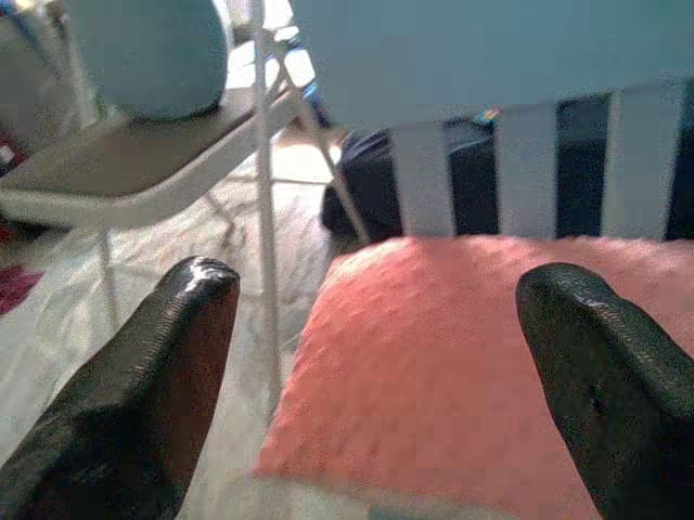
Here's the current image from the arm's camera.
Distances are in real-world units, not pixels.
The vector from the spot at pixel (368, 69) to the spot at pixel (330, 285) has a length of 17.8 cm.
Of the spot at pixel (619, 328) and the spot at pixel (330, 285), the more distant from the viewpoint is the spot at pixel (330, 285).
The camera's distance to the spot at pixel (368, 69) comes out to 33.5 cm.
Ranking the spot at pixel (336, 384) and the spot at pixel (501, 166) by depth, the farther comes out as the spot at pixel (501, 166).
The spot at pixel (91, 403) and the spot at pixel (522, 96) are 34.7 cm apart.
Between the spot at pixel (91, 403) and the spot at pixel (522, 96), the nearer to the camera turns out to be the spot at pixel (91, 403).
